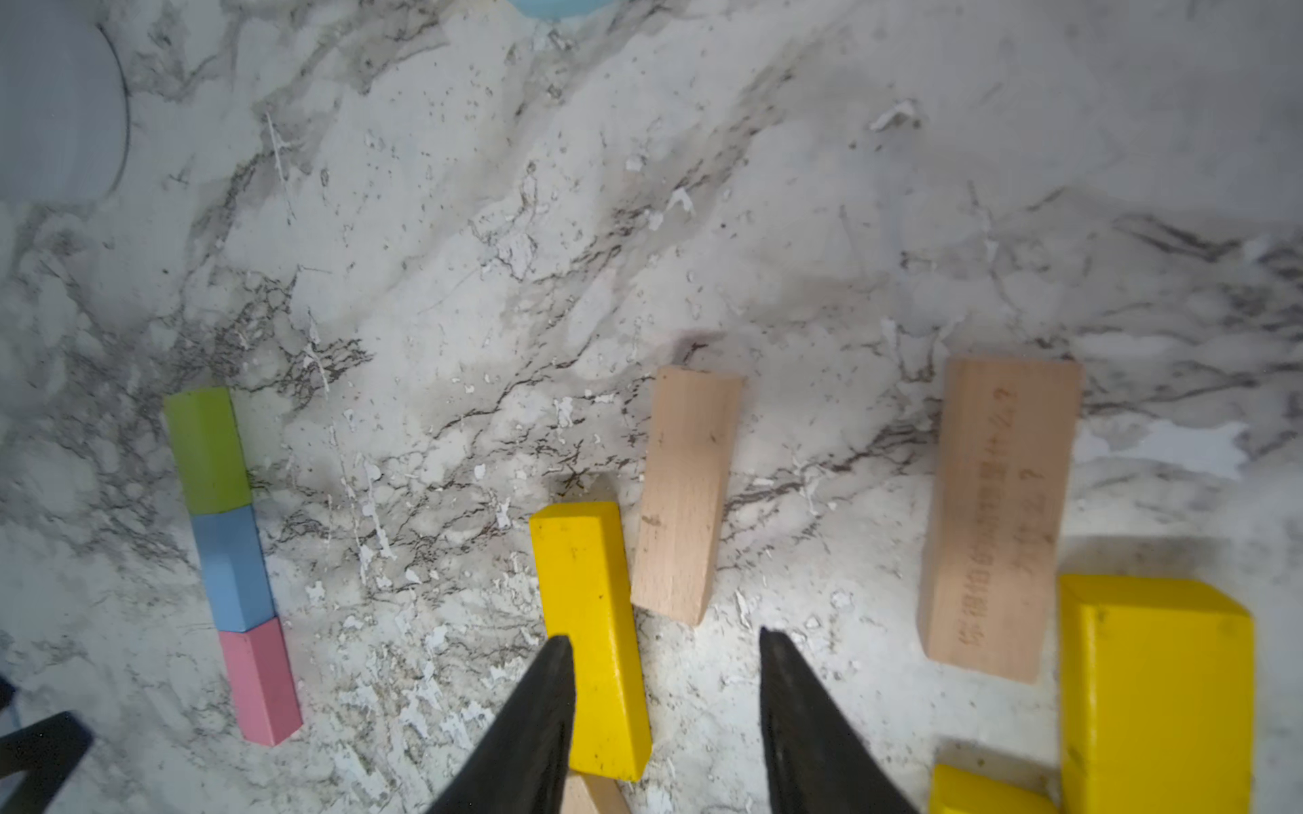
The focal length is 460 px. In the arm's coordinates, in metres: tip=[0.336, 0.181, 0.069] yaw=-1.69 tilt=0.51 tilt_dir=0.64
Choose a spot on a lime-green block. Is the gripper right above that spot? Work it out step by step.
Lime-green block: at (197, 411)
Spot straight below the gripper: (717, 559)
Offset right in the picture ≈ -0.266 m
Offset up in the picture ≈ 0.032 m
Picture right, in the arm's axes = (cos(yaw), sin(yaw)) = (cos(-1.69), sin(-1.69)) = (-0.119, -0.993)
Picture up, in the arm's axes = (-sin(yaw), cos(yaw)) = (0.993, -0.119)
Move = offset right × picture right + offset up × picture up = -0.266 × (-0.119, -0.993) + 0.032 × (0.993, -0.119) = (0.063, 0.260) m
New position = tip + move = (0.336, 0.181) + (0.063, 0.260) = (0.399, 0.441) m
Length of the move = √(0.063² + 0.260²) = 0.268 m
Lined up (within 0.02 m)? 0.268 ≥ 0.02, so no
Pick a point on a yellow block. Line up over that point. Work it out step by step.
Yellow block: at (577, 535)
Spot straight below the gripper: (717, 559)
Offset right in the picture ≈ -0.048 m
Offset up in the picture ≈ 0.002 m
Picture right, in the arm's axes = (cos(yaw), sin(yaw)) = (cos(-1.69), sin(-1.69)) = (-0.119, -0.993)
Picture up, in the arm's axes = (-sin(yaw), cos(yaw)) = (0.993, -0.119)
Move = offset right × picture right + offset up × picture up = -0.048 × (-0.119, -0.993) + 0.002 × (0.993, -0.119) = (0.008, 0.047) m
New position = tip + move = (0.336, 0.181) + (0.008, 0.047) = (0.344, 0.228) m
Length of the move = √(0.008² + 0.047²) = 0.048 m
Lined up before moving (within 0.02 m)? 0.048 ≥ 0.02, so no
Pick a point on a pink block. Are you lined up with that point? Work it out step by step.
Pink block: at (269, 716)
Spot straight below the gripper: (717, 559)
Offset right in the picture ≈ -0.240 m
Offset up in the picture ≈ -0.120 m
Picture right, in the arm's axes = (cos(yaw), sin(yaw)) = (cos(-1.69), sin(-1.69)) = (-0.119, -0.993)
Picture up, in the arm's axes = (-sin(yaw), cos(yaw)) = (0.993, -0.119)
Move = offset right × picture right + offset up × picture up = -0.240 × (-0.119, -0.993) + (-0.120) × (0.993, -0.119) = (-0.091, 0.253) m
New position = tip + move = (0.336, 0.181) + (-0.091, 0.253) = (0.245, 0.434) m
Length of the move = √((-0.091)² + 0.253²) = 0.269 m
Lined up (within 0.02 m)? 0.269 ≥ 0.02, so no
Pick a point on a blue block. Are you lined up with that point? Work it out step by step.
Blue block: at (233, 566)
Spot straight below the gripper: (717, 559)
Offset right in the picture ≈ -0.255 m
Offset up in the picture ≈ -0.044 m
Picture right, in the arm's axes = (cos(yaw), sin(yaw)) = (cos(-1.69), sin(-1.69)) = (-0.119, -0.993)
Picture up, in the arm's axes = (-sin(yaw), cos(yaw)) = (0.993, -0.119)
Move = offset right × picture right + offset up × picture up = -0.255 × (-0.119, -0.993) + (-0.044) × (0.993, -0.119) = (-0.013, 0.258) m
New position = tip + move = (0.336, 0.181) + (-0.013, 0.258) = (0.323, 0.439) m
Length of the move = √((-0.013)² + 0.258²) = 0.258 m
Lined up (within 0.02 m)? 0.258 ≥ 0.02, so no
